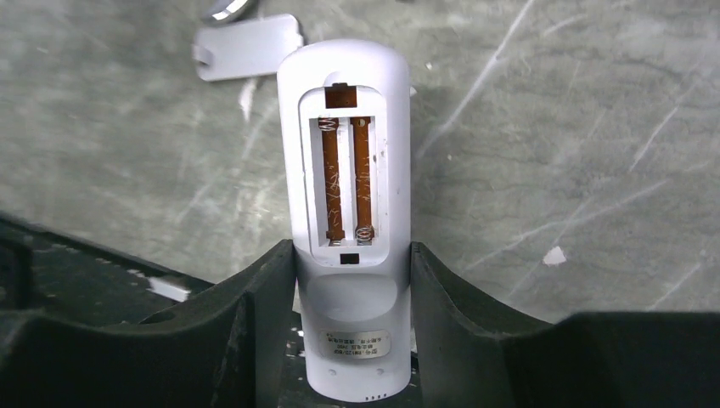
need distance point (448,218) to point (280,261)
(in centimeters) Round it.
Roughly 10 centimeters.
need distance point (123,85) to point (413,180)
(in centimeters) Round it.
Roughly 18 centimeters.
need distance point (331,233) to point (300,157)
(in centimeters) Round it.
Roughly 3 centimeters.
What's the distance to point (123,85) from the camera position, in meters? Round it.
It's 0.22 meters away.
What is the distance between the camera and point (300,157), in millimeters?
123 millimeters or so.
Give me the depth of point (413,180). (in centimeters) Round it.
Close to 19 centimeters.
